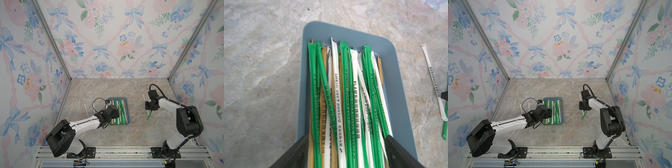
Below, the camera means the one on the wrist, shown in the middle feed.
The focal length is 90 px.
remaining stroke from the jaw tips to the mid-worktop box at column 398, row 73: 124 mm
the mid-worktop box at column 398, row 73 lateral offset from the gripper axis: 106 mm right
